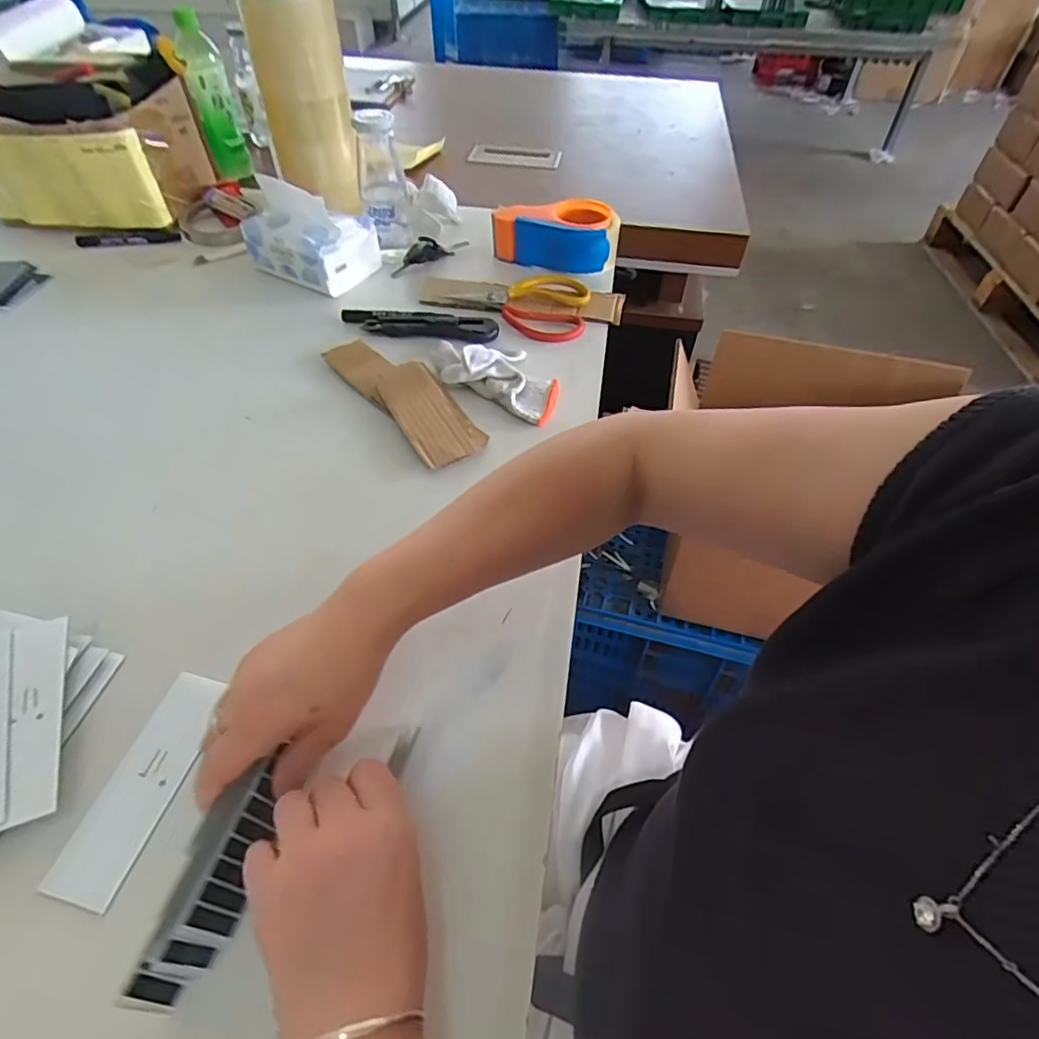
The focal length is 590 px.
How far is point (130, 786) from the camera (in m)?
0.374
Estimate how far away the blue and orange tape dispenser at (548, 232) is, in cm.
78.3
